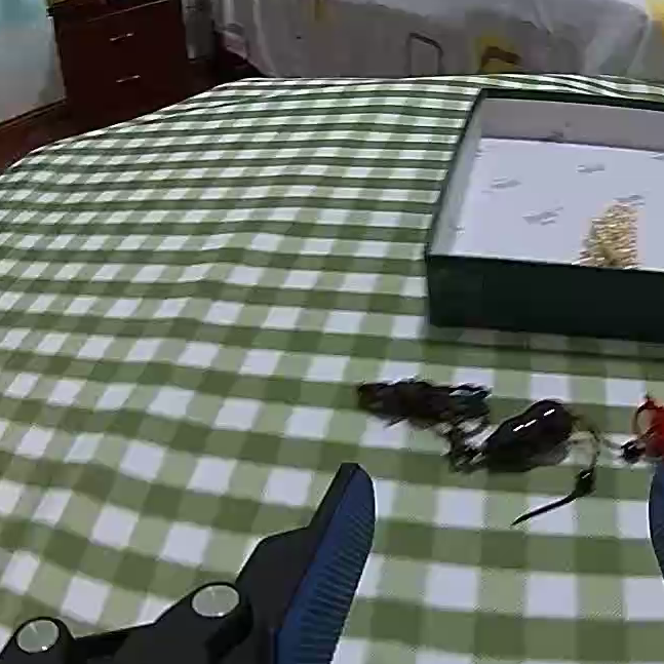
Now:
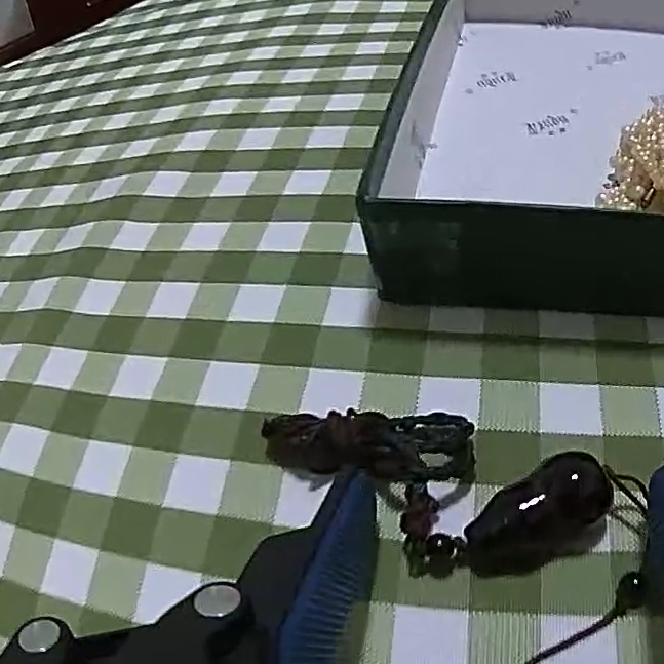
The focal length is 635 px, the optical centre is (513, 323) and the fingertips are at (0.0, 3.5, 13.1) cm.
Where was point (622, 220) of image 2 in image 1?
[586, 272]
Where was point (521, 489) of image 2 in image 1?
[517, 420]
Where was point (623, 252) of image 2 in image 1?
[592, 293]
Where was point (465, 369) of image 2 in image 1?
[484, 364]
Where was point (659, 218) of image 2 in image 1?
[609, 271]
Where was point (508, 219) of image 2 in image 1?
[517, 270]
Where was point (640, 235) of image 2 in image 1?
[604, 281]
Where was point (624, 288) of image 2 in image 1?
[588, 317]
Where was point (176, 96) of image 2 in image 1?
[260, 179]
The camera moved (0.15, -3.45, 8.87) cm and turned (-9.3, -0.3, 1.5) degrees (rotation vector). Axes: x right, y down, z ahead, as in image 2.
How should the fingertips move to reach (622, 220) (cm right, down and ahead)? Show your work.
Same point in image 1: (586, 272)
Lens distortion: small
With the camera's turn undone = (586, 272) rotated by (9.3, 0.3, -1.5) degrees = (589, 164)
Disparity in y = 164 − 220 = -56 px
Pixels from centre = 164 − 323 = -159 px
Depth = (focal length × move down − pixels from centre × move ahead) / disparity = (635 × (-3.45) − (-159) × 8.87) / (-56) = (-2190.75 − (-1410.33)) / (-56) = -780.42 / (-56) = 13.9 cm
Right of the camera = (x − centre x) × depth / focal length = (622 − 513) × 13.9 / 635 = 2.4 cm
Down from the camera = (y − centre y) × depth / focal length = (220 − 323) × 13.9 / 635 = -2.3 cm
Offset = (right, down, depth) − fingertips = (2.4, -2.3, 13.9) − (0.0, 3.5, 13.1) = (2.4, -5.8, 0.8) cm
If I closed now, would that point be between the fingertips? no
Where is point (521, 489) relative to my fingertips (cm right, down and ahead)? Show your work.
Same point in image 1: (517, 420)
Lens distortion: small
With the camera's turn undone = (517, 420) rotated by (9.3, 0.3, -1.5) degrees = (521, 316)
Disparity in y = 316 − 489 = -173 px
Pixels from centre = 316 − 323 = -7 px
Depth = (focal length × move down − pixels from centre × move ahead) / disparity = (635 × (-3.45) − (-7) × 8.87) / (-173) = (-2190.75 − (-62.09)) / (-173) = -2128.66 / (-173) = 12.3 cm
Right of the camera = (x − centre x) × depth / focal length = (521 − 513) × 12.3 / 635 = 0.2 cm
Down from the camera = (y − centre y) × depth / focal length = (489 − 323) × 12.3 / 635 = 3.2 cm
Offset = (right, down, depth) − fingertips = (0.2, 3.2, 12.3) − (0.0, 3.5, 13.1) = (0.2, -0.3, -0.8) cm
If I closed now, would that point be between the fingertips? yes
